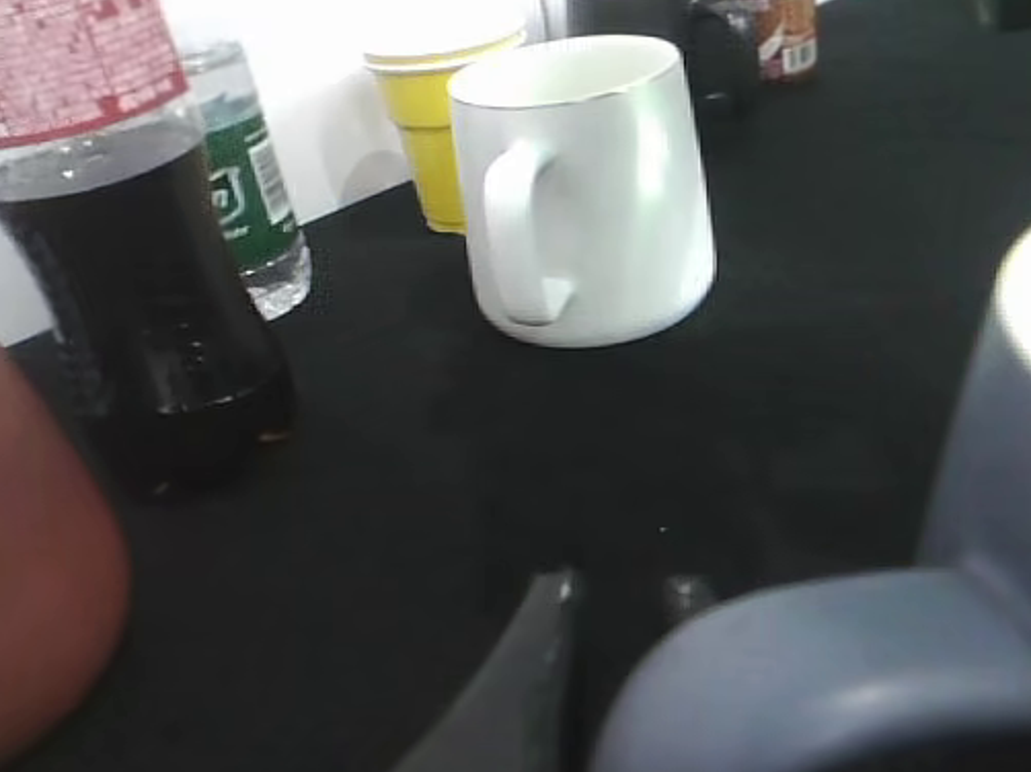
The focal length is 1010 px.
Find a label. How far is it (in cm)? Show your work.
Location: (251, 198)
Endpoints: (227, 125), (272, 262)
Span in the image = √((272 − 227)² + (262 − 125)²) = 144 px
Actual span ≈ 5.1 cm
Distance = focal length × actual span / span in the image = 1010 × 5.1 / 144 = 35.8 cm
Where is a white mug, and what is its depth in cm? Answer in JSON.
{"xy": [576, 130], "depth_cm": 30.1}
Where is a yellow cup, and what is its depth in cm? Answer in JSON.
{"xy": [415, 83], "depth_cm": 40.5}
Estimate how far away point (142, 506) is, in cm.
28.8
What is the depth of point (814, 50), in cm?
56.6
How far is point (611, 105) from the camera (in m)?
0.30
